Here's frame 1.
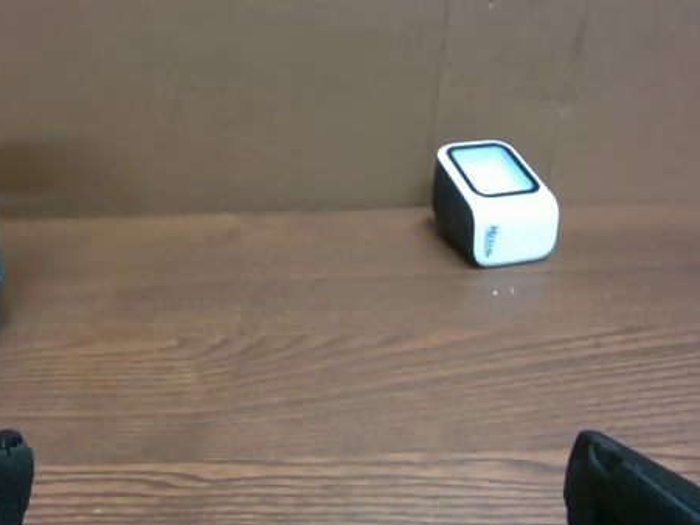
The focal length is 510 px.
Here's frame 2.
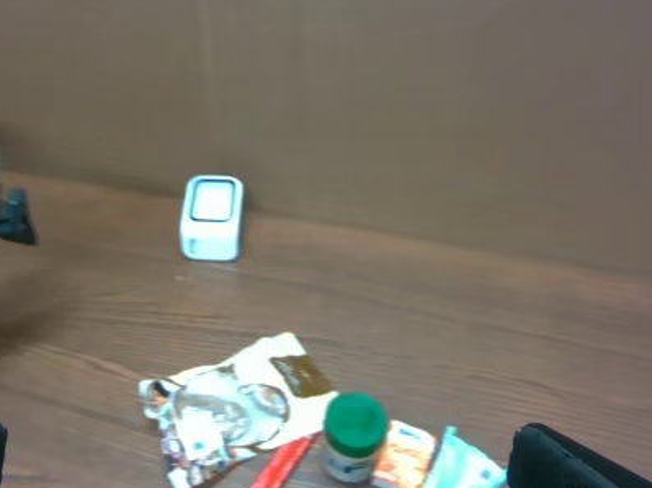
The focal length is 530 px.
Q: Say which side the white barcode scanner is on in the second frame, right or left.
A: left
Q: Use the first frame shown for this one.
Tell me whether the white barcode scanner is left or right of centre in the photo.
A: right
